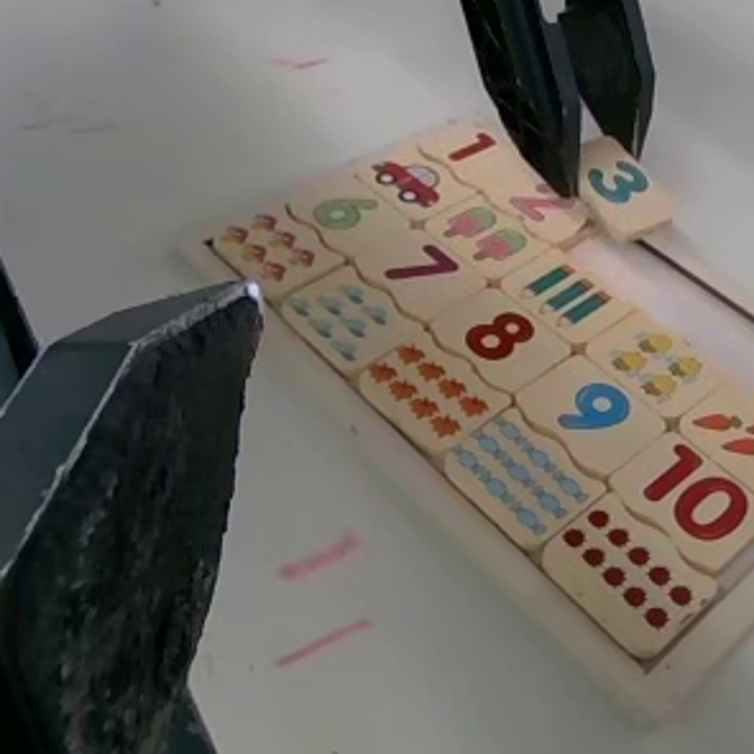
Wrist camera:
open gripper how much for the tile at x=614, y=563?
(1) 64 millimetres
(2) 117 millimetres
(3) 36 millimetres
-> 3
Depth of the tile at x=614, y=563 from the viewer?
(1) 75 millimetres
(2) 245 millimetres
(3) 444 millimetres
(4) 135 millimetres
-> 2
